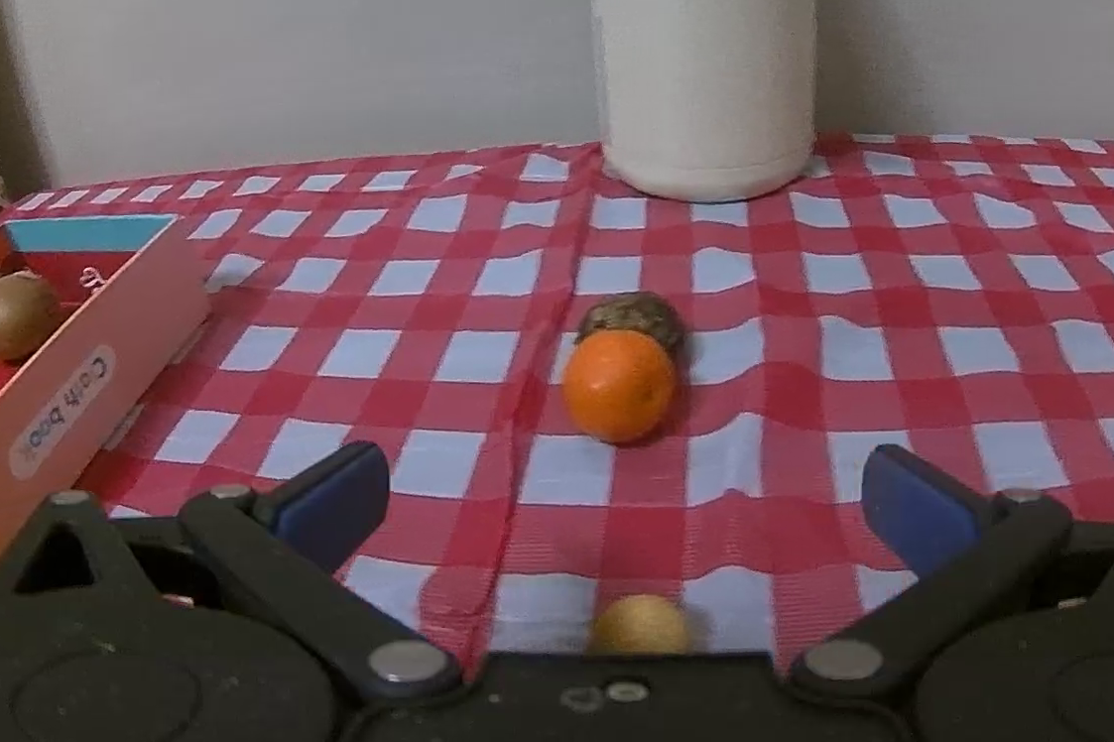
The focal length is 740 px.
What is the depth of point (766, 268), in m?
0.35
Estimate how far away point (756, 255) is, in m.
0.36
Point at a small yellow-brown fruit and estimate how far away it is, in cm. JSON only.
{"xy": [639, 625], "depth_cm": 17.0}
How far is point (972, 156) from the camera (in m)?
0.46
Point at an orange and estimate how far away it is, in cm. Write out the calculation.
Position in the image: (617, 388)
Opposite edges: (598, 438), (637, 332)
Apparent size = √((637 - 598)² + (438 - 332)²) = 113 px
True size ≈ 3.9 cm
Distance from the camera = focal length × true size / apparent size = 740 × 3.9 / 113 = 25.5 cm
